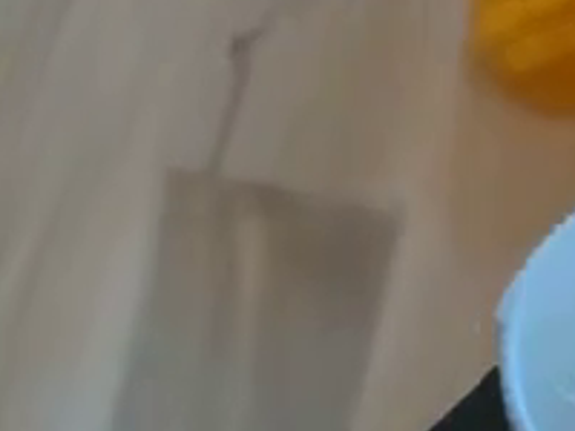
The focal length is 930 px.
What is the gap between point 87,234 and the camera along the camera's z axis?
16.6 cm

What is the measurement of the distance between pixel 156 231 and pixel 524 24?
0.070 metres

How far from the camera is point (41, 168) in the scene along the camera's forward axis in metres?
0.171

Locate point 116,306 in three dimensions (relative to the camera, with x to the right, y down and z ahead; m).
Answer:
(-0.026, 0.015, 0.162)

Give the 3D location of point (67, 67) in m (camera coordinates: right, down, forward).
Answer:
(-0.036, -0.025, 0.177)

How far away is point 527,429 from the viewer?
0.063m

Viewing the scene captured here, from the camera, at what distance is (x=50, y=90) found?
0.577ft

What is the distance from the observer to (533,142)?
0.161 m

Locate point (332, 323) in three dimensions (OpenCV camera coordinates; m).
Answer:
(0.008, 0.018, 0.155)

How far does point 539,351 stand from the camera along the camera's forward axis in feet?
0.211

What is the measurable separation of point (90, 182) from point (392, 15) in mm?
60

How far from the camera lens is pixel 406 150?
0.163m

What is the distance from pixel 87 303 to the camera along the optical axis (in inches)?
6.40

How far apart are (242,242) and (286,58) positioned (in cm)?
3.5

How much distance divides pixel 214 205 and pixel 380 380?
0.041 metres

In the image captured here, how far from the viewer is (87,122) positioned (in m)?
0.173

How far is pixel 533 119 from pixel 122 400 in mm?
83
